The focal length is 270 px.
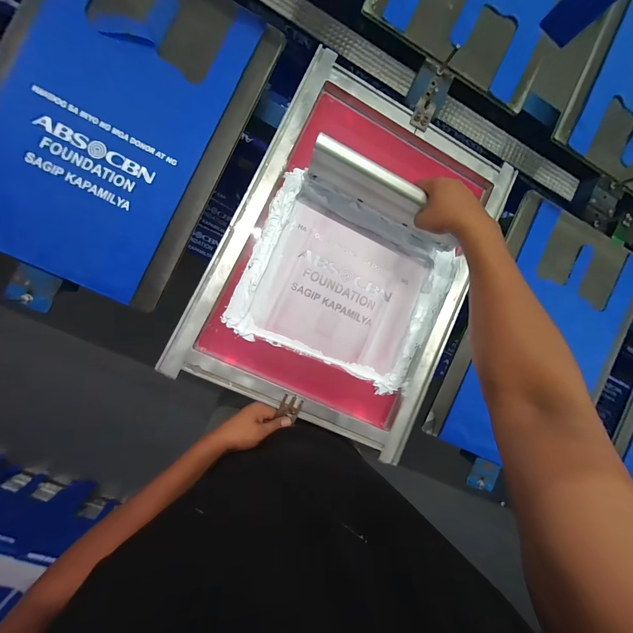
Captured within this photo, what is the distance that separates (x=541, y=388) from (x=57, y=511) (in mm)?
1734

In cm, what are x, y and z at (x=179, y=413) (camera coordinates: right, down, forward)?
(-77.9, 55.1, 153.5)

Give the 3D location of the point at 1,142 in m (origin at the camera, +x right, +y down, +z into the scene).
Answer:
(-0.531, -0.293, 0.454)

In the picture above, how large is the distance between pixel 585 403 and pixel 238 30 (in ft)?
2.577

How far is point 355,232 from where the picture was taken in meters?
0.544

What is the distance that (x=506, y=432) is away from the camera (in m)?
0.290

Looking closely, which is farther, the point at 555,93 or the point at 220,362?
the point at 555,93

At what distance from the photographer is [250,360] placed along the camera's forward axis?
51.2cm

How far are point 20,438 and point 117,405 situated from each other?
389 mm

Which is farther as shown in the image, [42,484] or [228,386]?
[42,484]

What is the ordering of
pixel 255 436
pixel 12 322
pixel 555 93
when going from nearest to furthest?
pixel 255 436, pixel 555 93, pixel 12 322

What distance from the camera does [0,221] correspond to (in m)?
0.458

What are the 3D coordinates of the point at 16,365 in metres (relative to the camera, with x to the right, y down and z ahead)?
(-1.584, 0.259, 1.421)

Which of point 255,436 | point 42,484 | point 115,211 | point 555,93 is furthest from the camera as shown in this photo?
point 42,484

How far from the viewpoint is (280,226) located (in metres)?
0.519

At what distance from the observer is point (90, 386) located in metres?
1.546

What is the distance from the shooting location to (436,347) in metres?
0.545

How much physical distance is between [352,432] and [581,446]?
0.341 m

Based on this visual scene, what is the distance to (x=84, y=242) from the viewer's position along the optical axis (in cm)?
48.8

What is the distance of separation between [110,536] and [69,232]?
48.4cm

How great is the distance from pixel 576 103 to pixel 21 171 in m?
1.158

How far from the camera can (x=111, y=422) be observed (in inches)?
59.07

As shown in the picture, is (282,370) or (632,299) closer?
(282,370)
